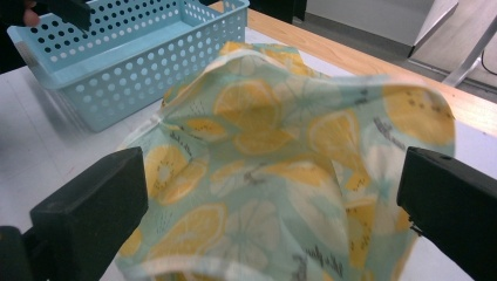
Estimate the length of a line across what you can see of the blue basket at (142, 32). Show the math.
Actual size ≈ 28.0 cm
Edges: (41, 84), (247, 13)
Size in pixels = √((247 − 41)² + (84 − 13)²) = 218 px
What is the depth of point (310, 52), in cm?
47.3
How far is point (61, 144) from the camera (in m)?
0.32
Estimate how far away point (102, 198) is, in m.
0.06
